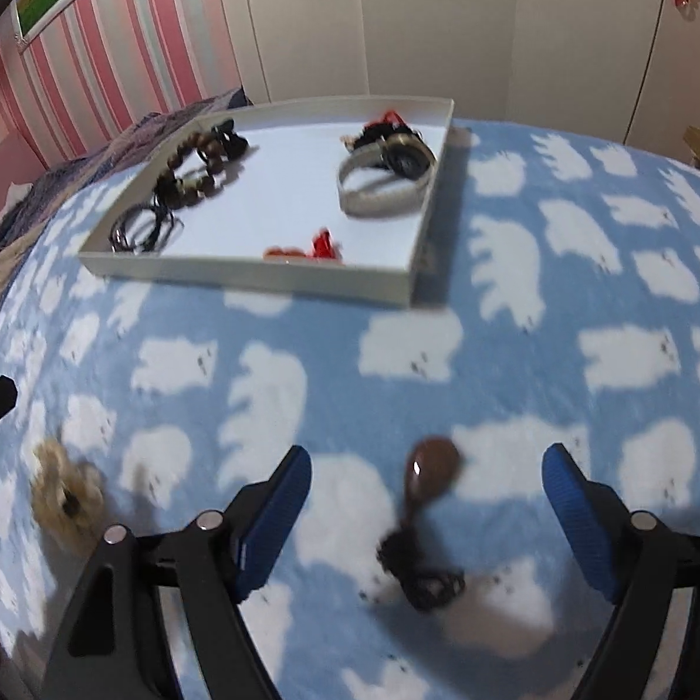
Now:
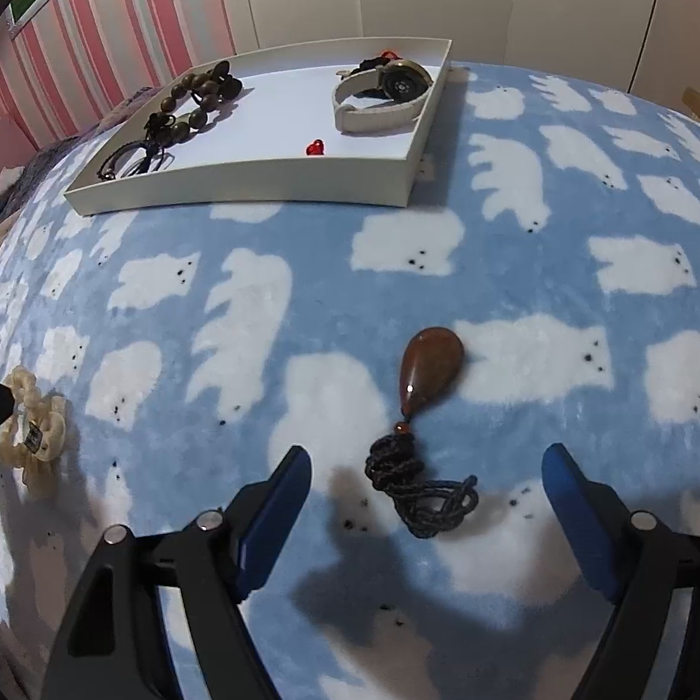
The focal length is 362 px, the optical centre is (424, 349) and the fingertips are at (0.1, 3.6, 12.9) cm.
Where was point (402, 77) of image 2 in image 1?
[405, 154]
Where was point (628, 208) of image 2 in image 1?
[620, 293]
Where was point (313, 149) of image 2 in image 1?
[320, 246]
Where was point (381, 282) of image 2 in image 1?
[388, 389]
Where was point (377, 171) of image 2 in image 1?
[382, 278]
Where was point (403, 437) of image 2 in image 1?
[407, 530]
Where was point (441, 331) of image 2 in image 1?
[439, 439]
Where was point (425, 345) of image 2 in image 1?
[425, 452]
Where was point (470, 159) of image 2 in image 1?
[471, 248]
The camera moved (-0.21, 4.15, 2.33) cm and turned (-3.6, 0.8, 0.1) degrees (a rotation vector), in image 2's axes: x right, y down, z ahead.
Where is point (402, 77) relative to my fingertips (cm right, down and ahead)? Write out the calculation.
Match in image 1: (405, 154)
Lens distortion: too large to triangulate
Estimated depth ≈ 22.0 cm
Right of the camera ≈ -1.7 cm
Down from the camera ≈ -21.0 cm
Offset = (right, down, depth) − fingertips = (-1.7, -21.0, 22.0) − (0.1, 3.6, 12.9) = (-1.8, -24.6, 9.1) cm
Between the fingers? no
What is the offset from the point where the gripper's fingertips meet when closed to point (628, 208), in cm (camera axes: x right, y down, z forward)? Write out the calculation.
Match in image 1: (620, 293)
Lens distortion: too large to triangulate
Estimated depth ≈ 20.2 cm
Right of the camera ≈ 13.7 cm
Down from the camera ≈ -9.5 cm
Offset = (right, down, depth) − fingertips = (13.7, -9.5, 20.2) − (0.1, 3.6, 12.9) = (13.6, -13.1, 7.3) cm
Between the fingers? no
